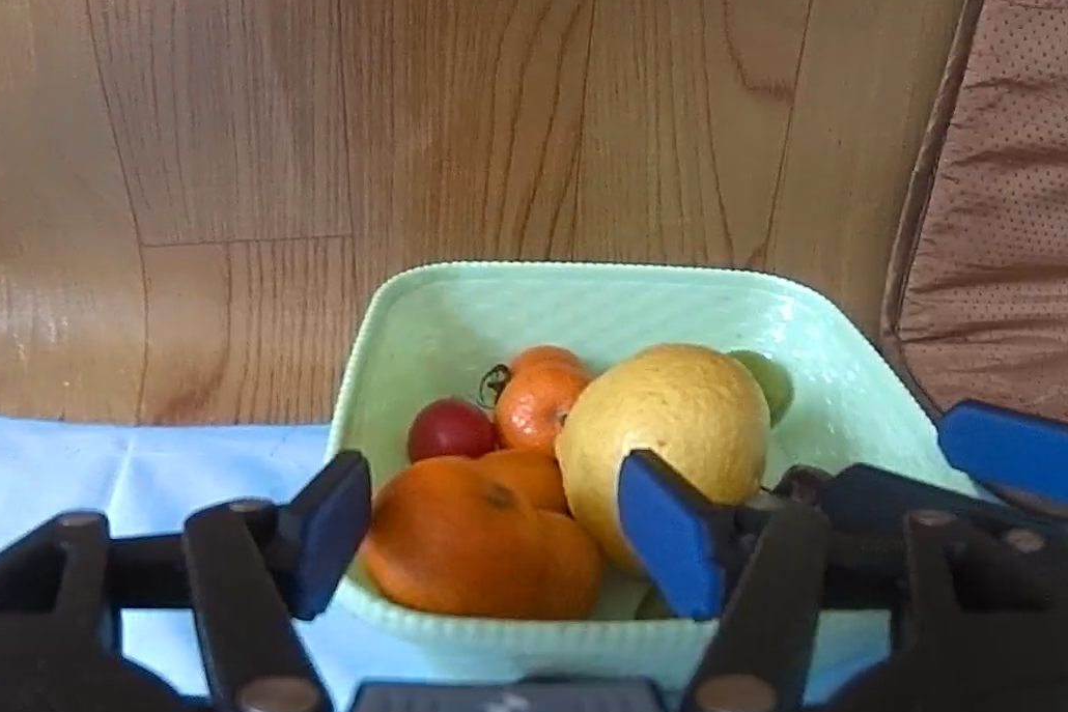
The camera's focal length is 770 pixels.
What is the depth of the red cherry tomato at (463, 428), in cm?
24.8
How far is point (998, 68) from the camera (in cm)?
27.9
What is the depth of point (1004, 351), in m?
0.320
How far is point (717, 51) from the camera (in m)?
0.278
